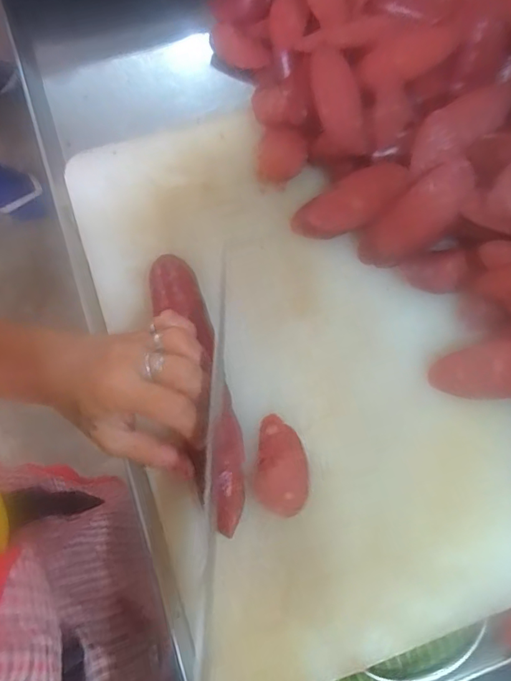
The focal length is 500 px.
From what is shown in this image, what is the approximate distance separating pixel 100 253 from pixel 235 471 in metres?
0.21

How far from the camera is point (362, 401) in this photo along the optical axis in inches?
14.91

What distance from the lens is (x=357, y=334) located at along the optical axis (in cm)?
39.5

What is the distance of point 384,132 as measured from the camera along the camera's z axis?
398 mm

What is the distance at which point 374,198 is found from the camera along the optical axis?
39.6 centimetres

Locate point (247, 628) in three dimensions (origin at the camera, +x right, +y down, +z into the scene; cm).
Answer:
(-0.5, 19.2, 33.2)

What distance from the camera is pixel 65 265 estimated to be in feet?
4.24

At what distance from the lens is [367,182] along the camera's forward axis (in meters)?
0.40

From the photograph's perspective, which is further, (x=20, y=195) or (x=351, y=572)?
(x=20, y=195)

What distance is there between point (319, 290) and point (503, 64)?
0.22 m

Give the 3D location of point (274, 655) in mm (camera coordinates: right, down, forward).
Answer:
(12, 207, 327)

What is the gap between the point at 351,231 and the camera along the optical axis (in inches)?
16.14

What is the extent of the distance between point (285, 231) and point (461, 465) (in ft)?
0.74

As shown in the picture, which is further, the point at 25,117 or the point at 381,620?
the point at 25,117

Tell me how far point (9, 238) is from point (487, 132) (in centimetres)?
125.5

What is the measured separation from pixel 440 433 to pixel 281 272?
173 mm

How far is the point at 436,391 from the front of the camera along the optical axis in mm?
380

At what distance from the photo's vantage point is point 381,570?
0.34 metres

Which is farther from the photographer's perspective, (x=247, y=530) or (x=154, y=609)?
(x=154, y=609)

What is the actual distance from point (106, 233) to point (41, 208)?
3.381 ft

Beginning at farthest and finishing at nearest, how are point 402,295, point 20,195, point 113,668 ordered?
1. point 20,195
2. point 402,295
3. point 113,668

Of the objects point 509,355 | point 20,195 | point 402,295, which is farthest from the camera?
point 20,195

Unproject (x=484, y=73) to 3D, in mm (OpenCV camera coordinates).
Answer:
(176, -206, 384)
